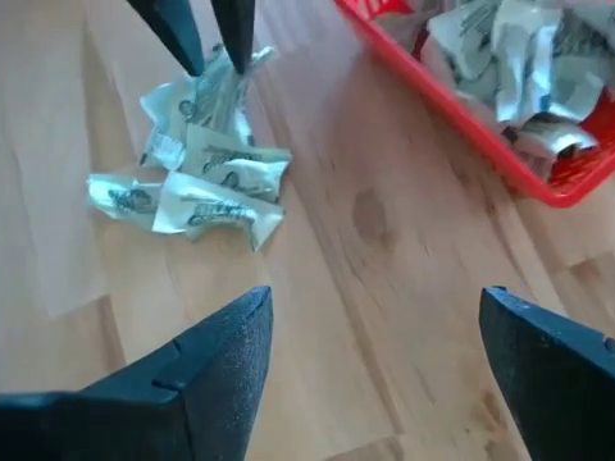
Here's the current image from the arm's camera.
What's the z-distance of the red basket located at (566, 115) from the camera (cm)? 15.9 centimetres
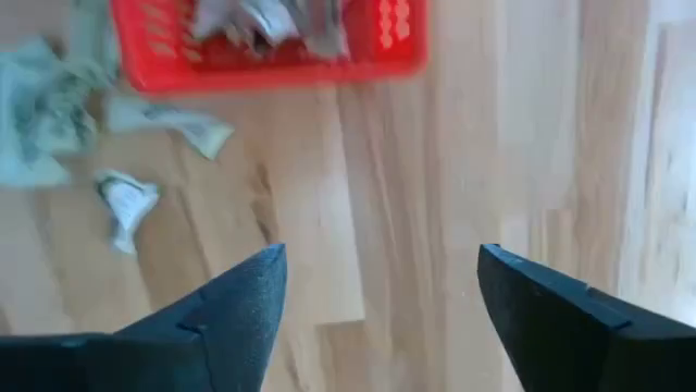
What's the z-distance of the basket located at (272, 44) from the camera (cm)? 17.3 centimetres
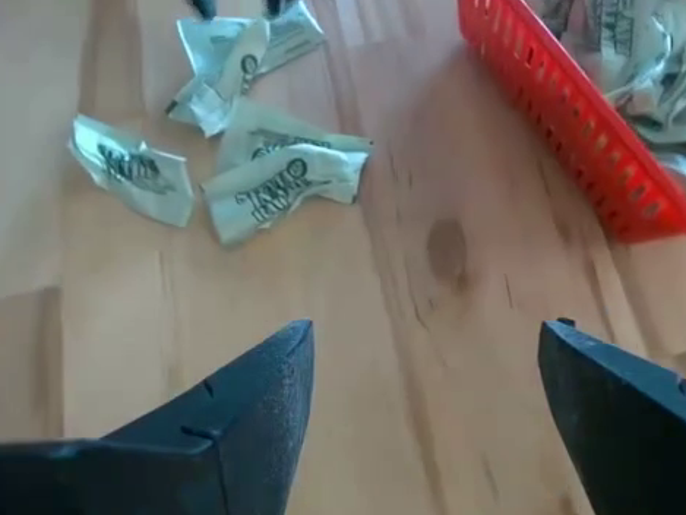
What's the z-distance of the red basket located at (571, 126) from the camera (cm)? 16.9 centimetres
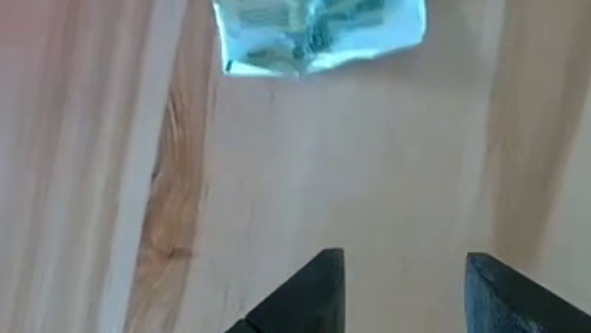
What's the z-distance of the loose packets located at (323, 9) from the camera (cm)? 15.9 centimetres
